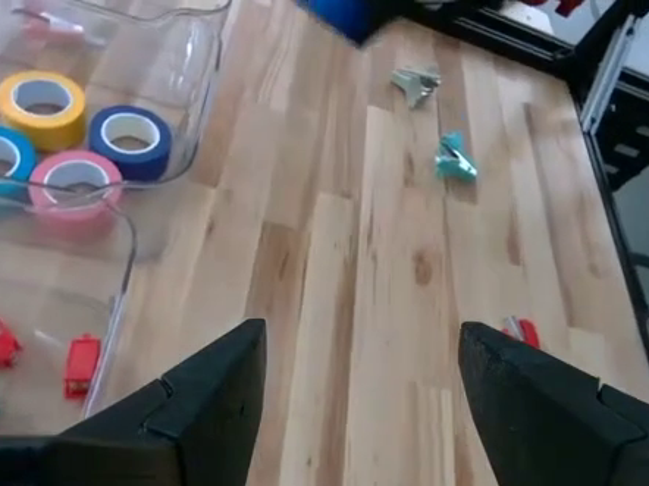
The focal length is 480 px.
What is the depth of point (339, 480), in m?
0.329
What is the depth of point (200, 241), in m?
0.385
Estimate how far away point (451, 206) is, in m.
0.501
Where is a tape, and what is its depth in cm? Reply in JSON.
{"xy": [119, 122], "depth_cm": 38.5}
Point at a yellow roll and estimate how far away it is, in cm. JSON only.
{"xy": [34, 88], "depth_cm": 37.8}
